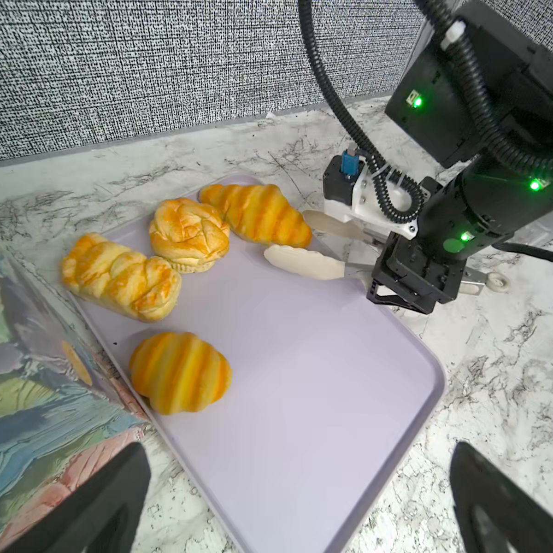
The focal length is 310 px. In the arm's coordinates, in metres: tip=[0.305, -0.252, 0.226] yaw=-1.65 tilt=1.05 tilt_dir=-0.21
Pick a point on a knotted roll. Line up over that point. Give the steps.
Knotted roll: pixel (189, 234)
Where the gripper would land: (240, 485)
Gap right in the image: about -0.079 m
Gap up in the image: about 0.219 m
Image right, in the arm's axes = (cos(yaw), sin(yaw)) = (cos(-1.65), sin(-1.65)) = (-0.079, -0.997)
Image up, in the arm's axes = (-sin(yaw), cos(yaw)) = (0.997, -0.079)
Move = gap right * image right + gap up * image up = -0.079 * (-0.079, -0.997) + 0.219 * (0.997, -0.079) = (0.225, 0.061) m
Target = tip + move = (0.305, -0.252) + (0.225, 0.061) = (0.530, -0.191) m
Length of the move = sqrt(0.225^2 + 0.061^2) = 0.233 m
Already lined up (within 0.02 m)? 0.233 >= 0.02, so no
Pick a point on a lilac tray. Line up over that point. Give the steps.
Lilac tray: pixel (319, 383)
Where the gripper would land: (240, 485)
Gap right in the image: about 0.074 m
Gap up in the image: about 0.086 m
Image right, in the arm's axes = (cos(yaw), sin(yaw)) = (cos(-1.65), sin(-1.65)) = (-0.079, -0.997)
Image up, in the arm's axes = (-sin(yaw), cos(yaw)) = (0.997, -0.079)
Move = gap right * image right + gap up * image up = 0.074 * (-0.079, -0.997) + 0.086 * (0.997, -0.079) = (0.080, -0.081) m
Target = tip + move = (0.305, -0.252) + (0.080, -0.081) = (0.385, -0.333) m
Length of the move = sqrt(0.080^2 + (-0.081)^2) = 0.114 m
Already lined up (within 0.02 m)? 0.114 >= 0.02, so no
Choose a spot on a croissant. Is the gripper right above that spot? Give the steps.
Croissant: pixel (254, 215)
Where the gripper would land: (240, 485)
Gap right in the image: about -0.009 m, ignoring height (the point only appears right of the landing spot because of the viewpoint)
Gap up in the image: about 0.257 m
Image right, in the arm's axes = (cos(yaw), sin(yaw)) = (cos(-1.65), sin(-1.65)) = (-0.079, -0.997)
Image up, in the arm's axes = (-sin(yaw), cos(yaw)) = (0.997, -0.079)
Move = gap right * image right + gap up * image up = -0.009 * (-0.079, -0.997) + 0.257 * (0.997, -0.079) = (0.257, -0.011) m
Target = tip + move = (0.305, -0.252) + (0.257, -0.011) = (0.562, -0.263) m
Length of the move = sqrt(0.257^2 + (-0.011)^2) = 0.257 m
Lined up (within 0.02 m)? 0.257 >= 0.02, so no
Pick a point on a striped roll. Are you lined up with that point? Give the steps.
Striped roll: pixel (180, 372)
Where the gripper would land: (240, 485)
Gap right in the image: about -0.061 m
Gap up in the image: about 0.075 m
Image right, in the arm's axes = (cos(yaw), sin(yaw)) = (cos(-1.65), sin(-1.65)) = (-0.079, -0.997)
Image up, in the arm's axes = (-sin(yaw), cos(yaw)) = (0.997, -0.079)
Move = gap right * image right + gap up * image up = -0.061 * (-0.079, -0.997) + 0.075 * (0.997, -0.079) = (0.080, 0.055) m
Target = tip + move = (0.305, -0.252) + (0.080, 0.055) = (0.385, -0.197) m
Length of the move = sqrt(0.080^2 + 0.055^2) = 0.097 m
Lined up (within 0.02 m)? 0.097 >= 0.02, so no
